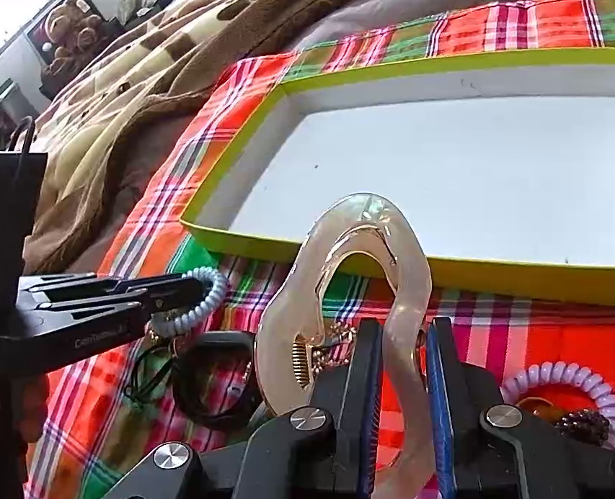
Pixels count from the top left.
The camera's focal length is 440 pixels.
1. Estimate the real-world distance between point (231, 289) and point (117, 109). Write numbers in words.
seventy-two centimetres
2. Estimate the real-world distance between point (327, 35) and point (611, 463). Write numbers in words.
sixty centimetres
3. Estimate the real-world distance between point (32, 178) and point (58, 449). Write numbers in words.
twenty-two centimetres
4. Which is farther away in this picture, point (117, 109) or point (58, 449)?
point (117, 109)
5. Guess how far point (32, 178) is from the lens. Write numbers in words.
eighteen centimetres
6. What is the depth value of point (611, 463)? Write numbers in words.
six centimetres
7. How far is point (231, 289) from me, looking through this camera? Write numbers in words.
twenty-eight centimetres
